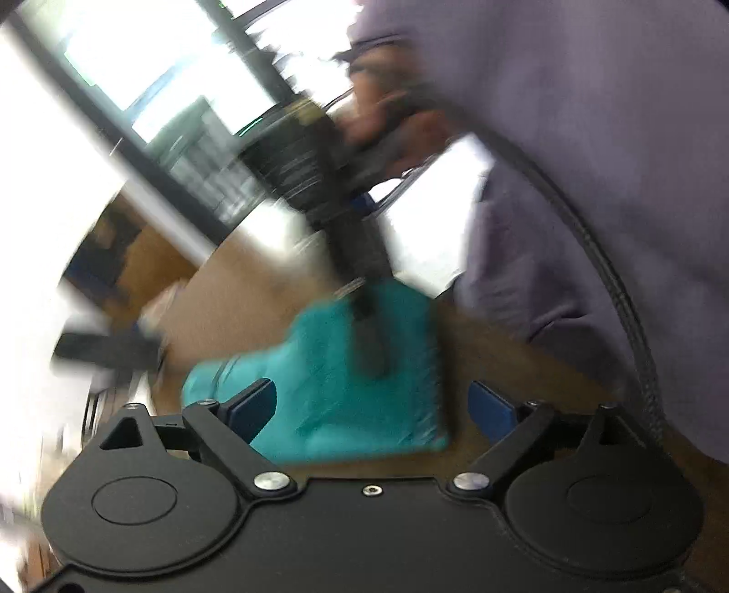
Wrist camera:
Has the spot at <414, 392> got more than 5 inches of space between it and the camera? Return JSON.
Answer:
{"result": true}
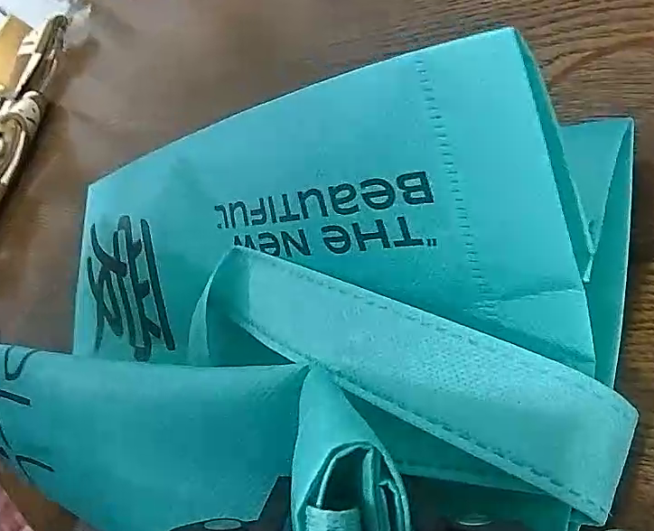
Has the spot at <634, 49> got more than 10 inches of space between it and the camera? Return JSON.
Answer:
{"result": false}
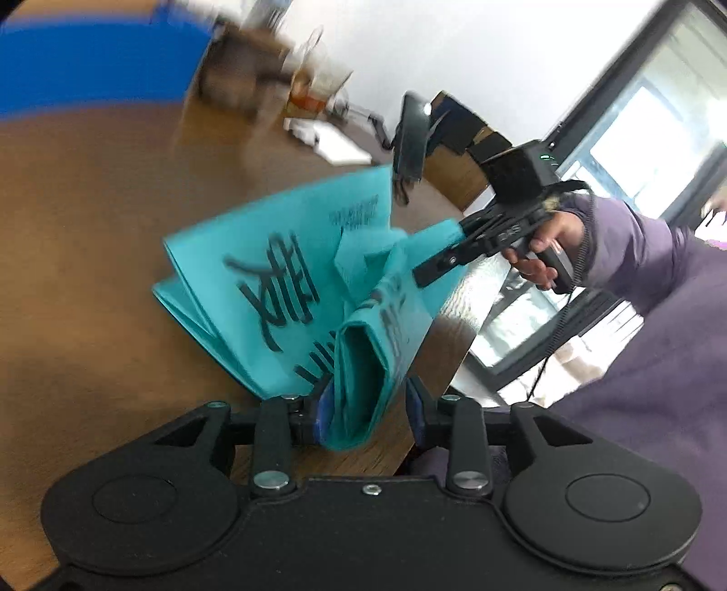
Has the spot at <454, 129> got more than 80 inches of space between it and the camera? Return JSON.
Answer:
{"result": false}
